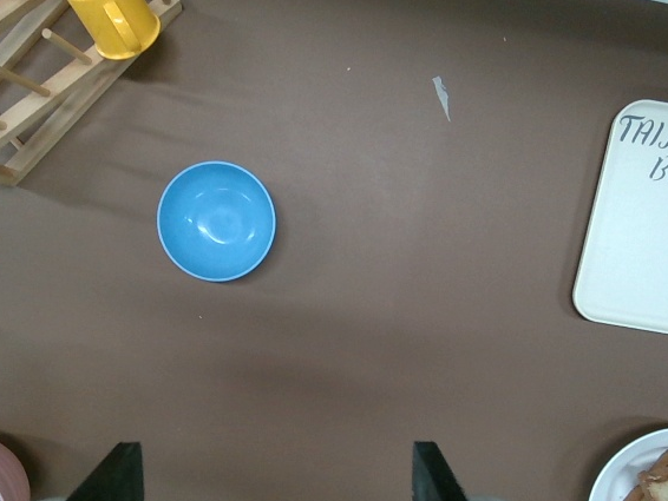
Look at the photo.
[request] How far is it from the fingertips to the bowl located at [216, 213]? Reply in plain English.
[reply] Measured from the fingertips, the bowl located at [216, 213] is 42.2 cm away.
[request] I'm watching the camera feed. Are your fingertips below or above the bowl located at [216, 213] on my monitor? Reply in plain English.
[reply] In the photo, the fingertips are below the bowl located at [216, 213].
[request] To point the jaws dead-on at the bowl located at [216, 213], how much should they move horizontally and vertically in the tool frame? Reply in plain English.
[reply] Aligning the claw with the bowl located at [216, 213] in the gripper's own frame takes 10.1 cm left and 10.6 cm up.
